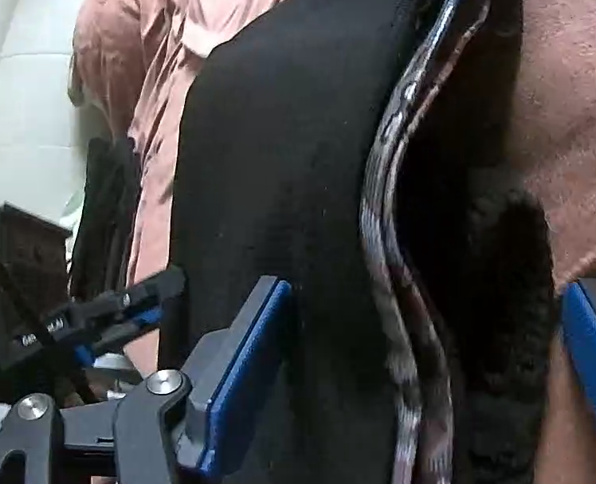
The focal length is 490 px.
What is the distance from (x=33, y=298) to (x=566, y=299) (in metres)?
0.233

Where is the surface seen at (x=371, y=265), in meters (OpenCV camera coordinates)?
(0.015, 0.005, 0.105)

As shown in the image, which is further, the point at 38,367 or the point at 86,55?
the point at 86,55

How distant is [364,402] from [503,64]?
0.096 meters

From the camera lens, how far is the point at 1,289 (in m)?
0.217

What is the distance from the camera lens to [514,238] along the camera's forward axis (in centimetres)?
11.5

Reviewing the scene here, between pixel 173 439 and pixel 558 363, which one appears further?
pixel 558 363

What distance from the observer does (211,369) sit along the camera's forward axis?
93 mm

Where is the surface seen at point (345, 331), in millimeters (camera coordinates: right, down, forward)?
(10, 20, 114)

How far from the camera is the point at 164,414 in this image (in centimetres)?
7.9

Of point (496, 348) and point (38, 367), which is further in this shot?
point (38, 367)

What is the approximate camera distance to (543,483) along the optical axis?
10.8 cm

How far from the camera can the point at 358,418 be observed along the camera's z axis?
0.112 metres

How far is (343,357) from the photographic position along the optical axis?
0.378 ft

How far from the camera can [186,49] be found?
47.2 cm

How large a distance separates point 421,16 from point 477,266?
6.3cm

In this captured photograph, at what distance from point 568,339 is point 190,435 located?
8.3cm
